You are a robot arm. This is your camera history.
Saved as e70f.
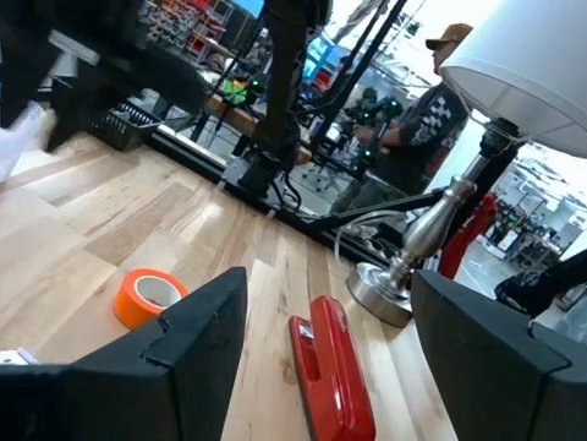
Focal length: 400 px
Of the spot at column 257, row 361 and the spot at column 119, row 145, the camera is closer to the spot at column 257, row 361.
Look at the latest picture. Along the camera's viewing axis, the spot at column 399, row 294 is 65.9 cm out.
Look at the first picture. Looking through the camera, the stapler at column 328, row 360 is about 38.0 cm away.
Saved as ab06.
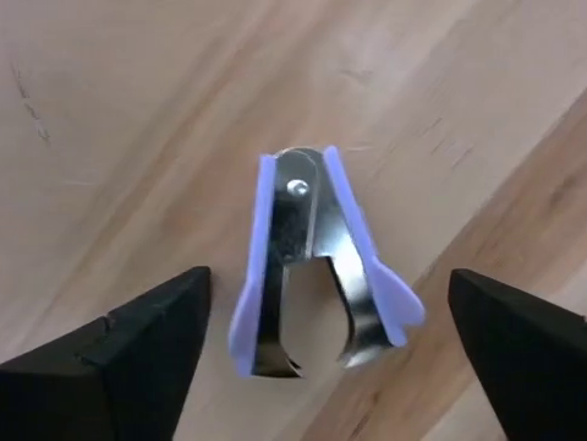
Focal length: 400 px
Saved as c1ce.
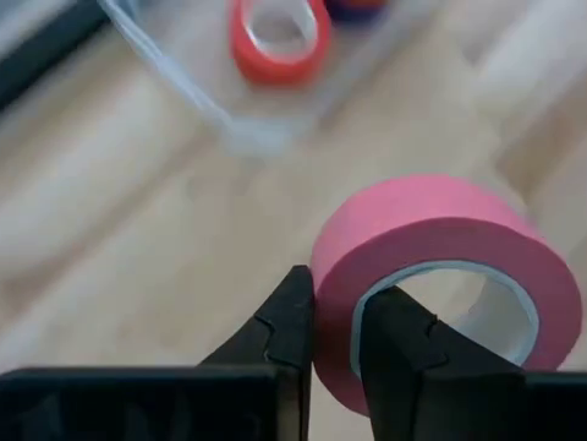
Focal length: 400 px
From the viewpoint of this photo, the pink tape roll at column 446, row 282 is 26.4 cm away.
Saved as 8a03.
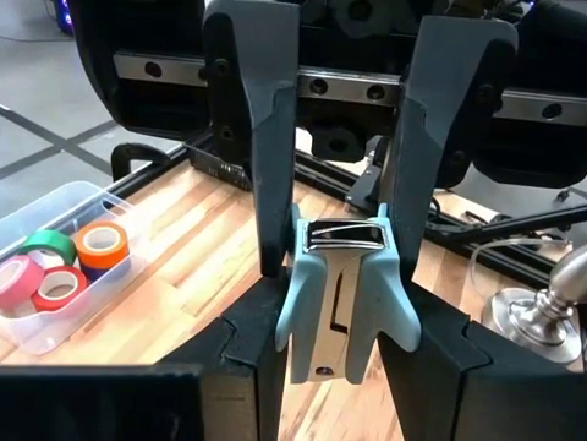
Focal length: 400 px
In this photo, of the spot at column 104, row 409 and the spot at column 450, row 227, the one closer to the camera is the spot at column 104, row 409.
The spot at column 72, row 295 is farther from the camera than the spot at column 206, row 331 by 40.1 cm.
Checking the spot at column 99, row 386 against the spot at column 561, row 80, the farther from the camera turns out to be the spot at column 561, row 80.
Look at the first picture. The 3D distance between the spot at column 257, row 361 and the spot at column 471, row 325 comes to 34.3 cm.
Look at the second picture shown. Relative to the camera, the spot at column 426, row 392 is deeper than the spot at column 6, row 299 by 3.3 cm.
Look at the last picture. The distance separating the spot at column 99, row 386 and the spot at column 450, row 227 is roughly 76.3 cm.
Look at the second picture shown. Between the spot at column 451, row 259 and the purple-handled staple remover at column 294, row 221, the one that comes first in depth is the purple-handled staple remover at column 294, row 221.
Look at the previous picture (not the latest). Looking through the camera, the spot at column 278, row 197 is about 25.6 cm away.
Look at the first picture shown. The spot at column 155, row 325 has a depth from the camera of 7.1 cm.
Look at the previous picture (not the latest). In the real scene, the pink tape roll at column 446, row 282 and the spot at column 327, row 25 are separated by 18.2 cm, point to point.
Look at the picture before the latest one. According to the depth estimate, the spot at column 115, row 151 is 24.6 cm from the camera.
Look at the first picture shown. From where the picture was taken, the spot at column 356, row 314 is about 61.3 cm away.
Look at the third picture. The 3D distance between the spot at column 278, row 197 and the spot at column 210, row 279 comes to 6.7 cm.
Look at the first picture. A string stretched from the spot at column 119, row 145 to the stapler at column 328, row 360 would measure 48.5 cm.
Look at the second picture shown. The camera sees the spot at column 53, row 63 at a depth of 9.0 cm.
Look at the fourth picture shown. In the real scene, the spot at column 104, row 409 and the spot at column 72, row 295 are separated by 50.6 cm, point to point.
